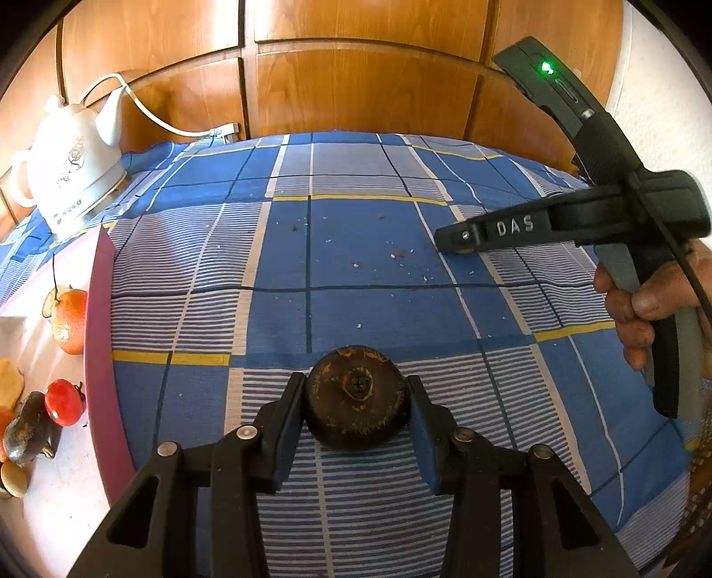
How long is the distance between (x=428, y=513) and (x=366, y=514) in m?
0.026

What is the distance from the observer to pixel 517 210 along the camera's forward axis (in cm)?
9.1

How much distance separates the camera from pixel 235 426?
0.345ft

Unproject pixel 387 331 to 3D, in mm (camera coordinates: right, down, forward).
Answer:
(18, 11, 145)

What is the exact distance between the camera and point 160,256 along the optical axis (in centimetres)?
16.7

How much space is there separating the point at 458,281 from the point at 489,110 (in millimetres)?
429

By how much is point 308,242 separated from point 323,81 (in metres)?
0.324

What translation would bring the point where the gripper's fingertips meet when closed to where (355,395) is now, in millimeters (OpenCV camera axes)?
(1, -3, -31)

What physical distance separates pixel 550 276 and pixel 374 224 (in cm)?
15.8

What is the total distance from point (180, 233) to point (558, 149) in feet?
2.353

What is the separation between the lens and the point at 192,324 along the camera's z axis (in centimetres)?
13.6

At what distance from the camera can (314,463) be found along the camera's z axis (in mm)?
99

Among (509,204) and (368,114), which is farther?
(368,114)

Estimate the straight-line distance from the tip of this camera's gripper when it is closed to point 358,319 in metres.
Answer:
0.035

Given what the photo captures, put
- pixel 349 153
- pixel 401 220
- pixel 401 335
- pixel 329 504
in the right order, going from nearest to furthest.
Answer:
pixel 329 504 → pixel 401 335 → pixel 401 220 → pixel 349 153

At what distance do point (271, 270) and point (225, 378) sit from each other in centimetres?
7.6

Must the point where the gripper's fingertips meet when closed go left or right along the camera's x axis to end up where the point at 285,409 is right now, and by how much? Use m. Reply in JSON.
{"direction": "left", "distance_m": 0.023}

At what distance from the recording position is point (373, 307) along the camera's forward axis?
15.5 cm

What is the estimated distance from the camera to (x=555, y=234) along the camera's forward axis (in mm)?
81

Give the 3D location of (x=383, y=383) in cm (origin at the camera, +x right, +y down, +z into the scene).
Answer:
(1.2, 2.8, 10.2)

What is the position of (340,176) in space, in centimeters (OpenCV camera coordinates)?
(-1.3, -13.6, 25.4)

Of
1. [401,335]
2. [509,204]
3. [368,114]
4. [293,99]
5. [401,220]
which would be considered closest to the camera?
[401,335]

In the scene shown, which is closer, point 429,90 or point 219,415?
point 219,415

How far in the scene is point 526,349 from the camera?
0.143 metres

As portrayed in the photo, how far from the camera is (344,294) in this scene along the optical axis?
0.160 metres

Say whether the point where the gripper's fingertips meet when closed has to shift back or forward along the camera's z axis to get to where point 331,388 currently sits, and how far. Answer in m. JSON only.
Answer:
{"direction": "back", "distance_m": 0.031}

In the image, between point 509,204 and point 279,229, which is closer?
point 279,229
